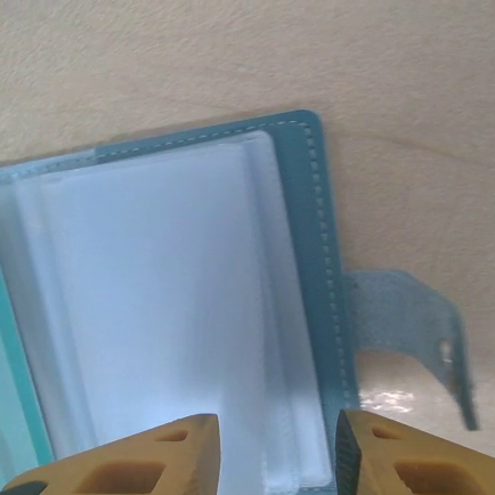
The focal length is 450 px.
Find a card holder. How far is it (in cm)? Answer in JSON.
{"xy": [66, 221], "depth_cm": 11.9}
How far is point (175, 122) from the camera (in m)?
0.116
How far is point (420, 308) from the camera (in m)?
0.117
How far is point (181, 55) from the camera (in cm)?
11.2
